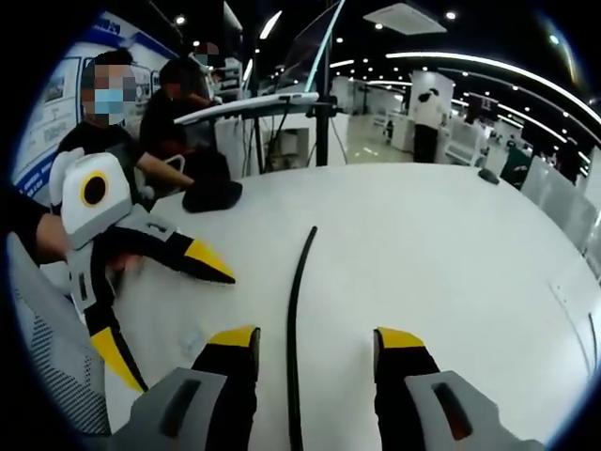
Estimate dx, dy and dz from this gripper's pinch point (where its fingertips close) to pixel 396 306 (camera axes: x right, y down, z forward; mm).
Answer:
(72, 1, 24)

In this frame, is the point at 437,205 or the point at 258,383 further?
the point at 437,205

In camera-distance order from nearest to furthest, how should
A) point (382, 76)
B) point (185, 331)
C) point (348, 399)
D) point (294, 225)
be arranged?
point (348, 399) < point (185, 331) < point (294, 225) < point (382, 76)

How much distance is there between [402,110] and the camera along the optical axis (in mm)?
4221

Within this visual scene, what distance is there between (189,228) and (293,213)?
14.3 cm

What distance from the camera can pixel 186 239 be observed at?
0.150 meters

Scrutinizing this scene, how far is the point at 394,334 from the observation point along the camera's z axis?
9.1 centimetres

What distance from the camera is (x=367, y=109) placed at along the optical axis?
450.7 cm

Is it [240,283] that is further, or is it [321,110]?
[321,110]

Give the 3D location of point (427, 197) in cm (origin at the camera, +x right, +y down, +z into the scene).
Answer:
(21.7, -6.4, 31.0)

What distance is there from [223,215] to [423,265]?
0.256 m

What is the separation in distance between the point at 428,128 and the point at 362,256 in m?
3.268

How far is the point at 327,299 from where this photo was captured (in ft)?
0.518

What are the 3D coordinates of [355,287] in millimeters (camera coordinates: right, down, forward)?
(42, 48, 167)

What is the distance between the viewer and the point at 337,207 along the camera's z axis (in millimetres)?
273

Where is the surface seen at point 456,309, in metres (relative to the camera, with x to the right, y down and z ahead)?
(0.140, 0.072, 0.138)

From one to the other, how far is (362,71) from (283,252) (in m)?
5.947

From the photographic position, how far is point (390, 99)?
4190 millimetres

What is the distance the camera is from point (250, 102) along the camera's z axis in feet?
0.912

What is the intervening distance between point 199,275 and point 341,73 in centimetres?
599.3

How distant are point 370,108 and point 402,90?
3.785ft

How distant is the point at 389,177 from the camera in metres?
0.373

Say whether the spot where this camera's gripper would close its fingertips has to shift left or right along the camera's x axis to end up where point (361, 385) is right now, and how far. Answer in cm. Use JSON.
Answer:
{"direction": "right", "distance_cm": 3.1}

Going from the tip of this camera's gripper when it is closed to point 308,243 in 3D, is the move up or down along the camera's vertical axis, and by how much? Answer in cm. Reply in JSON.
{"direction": "up", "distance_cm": 5.1}

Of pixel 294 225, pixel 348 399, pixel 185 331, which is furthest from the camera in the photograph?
pixel 294 225

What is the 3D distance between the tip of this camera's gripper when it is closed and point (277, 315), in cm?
3.4

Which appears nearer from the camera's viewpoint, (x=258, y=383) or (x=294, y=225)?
(x=258, y=383)
